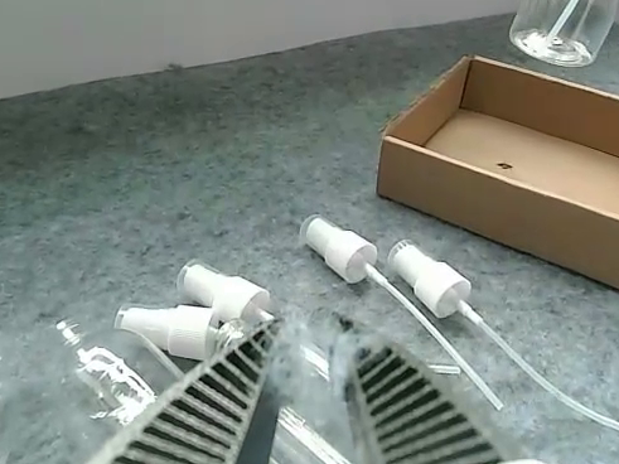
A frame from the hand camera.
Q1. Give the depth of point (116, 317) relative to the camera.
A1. I'd say 0.267 m.

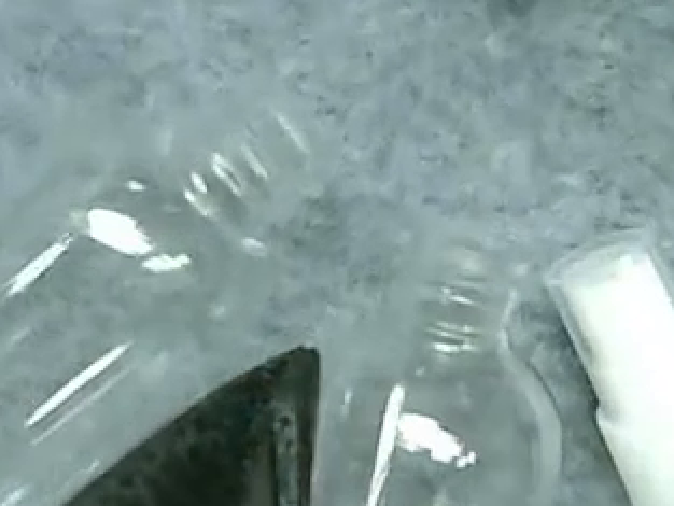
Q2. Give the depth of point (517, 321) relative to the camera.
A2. I'd say 0.160 m.

